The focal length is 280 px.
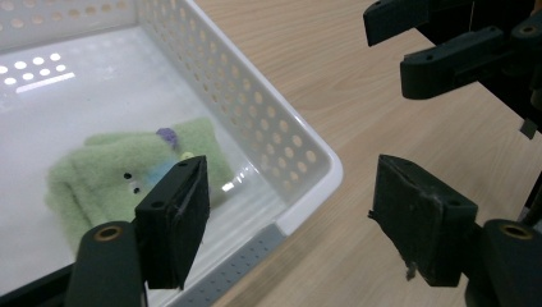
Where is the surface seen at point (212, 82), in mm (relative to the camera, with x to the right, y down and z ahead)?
(-53, -64, 251)

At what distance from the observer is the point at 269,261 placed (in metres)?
0.22

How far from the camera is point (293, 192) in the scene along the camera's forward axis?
232 mm

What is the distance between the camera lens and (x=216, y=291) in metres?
0.13

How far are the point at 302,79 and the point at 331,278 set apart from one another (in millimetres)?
223

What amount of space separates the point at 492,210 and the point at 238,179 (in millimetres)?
298

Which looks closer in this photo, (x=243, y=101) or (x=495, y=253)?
(x=495, y=253)

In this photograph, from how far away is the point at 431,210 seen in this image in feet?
0.22

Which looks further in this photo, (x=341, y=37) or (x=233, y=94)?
(x=341, y=37)

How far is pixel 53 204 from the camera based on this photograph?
15.7cm

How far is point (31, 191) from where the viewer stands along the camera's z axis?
0.647ft

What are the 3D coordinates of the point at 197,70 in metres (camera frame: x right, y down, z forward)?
(-0.069, -0.078, 0.260)

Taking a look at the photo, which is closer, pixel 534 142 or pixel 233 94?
pixel 233 94

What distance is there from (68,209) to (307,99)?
25.1 cm

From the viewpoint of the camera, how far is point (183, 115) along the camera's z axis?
26.6cm

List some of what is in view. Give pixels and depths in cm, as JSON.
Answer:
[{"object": "white basket", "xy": [307, 154], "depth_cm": 20.0}, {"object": "small green cloth", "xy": [128, 173], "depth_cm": 17.1}]

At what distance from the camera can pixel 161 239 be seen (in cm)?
6.7

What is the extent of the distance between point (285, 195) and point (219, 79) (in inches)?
4.55
